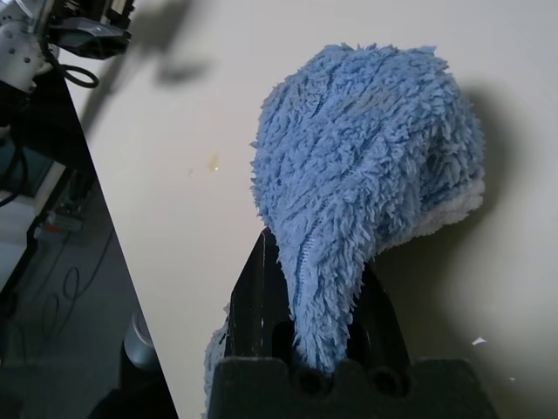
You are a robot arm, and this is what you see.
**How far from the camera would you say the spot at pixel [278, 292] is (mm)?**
82 millimeters

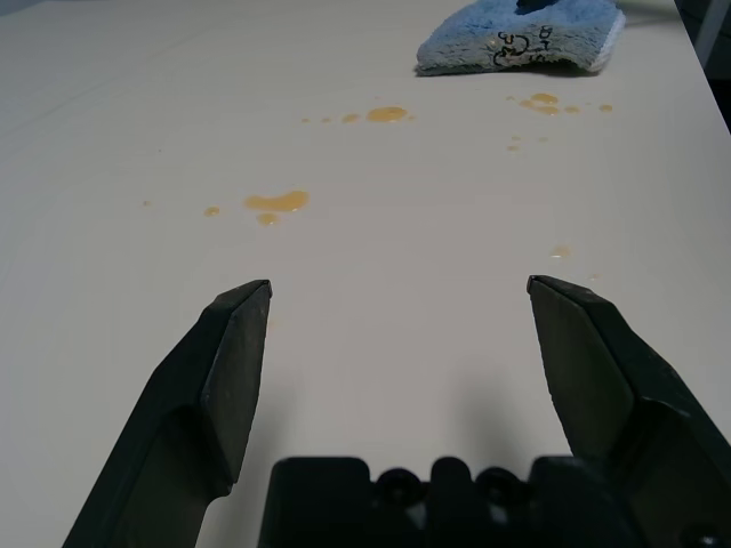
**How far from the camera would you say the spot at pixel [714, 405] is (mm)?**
153 millimeters

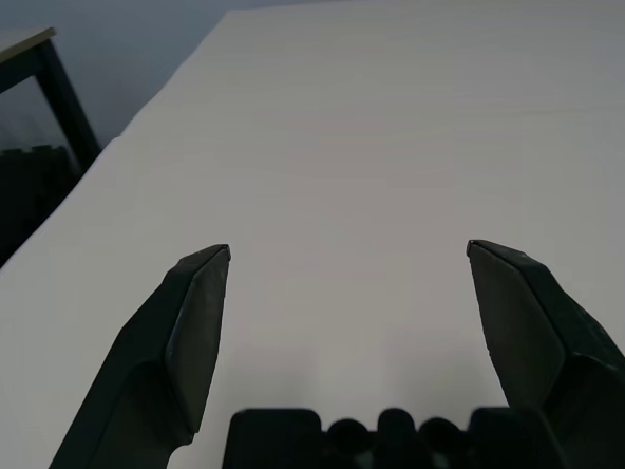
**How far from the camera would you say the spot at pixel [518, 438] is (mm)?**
59 millimeters

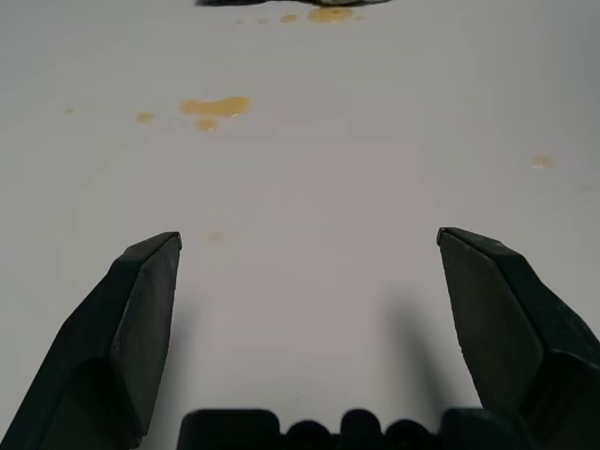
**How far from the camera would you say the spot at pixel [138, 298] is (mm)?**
89 millimeters

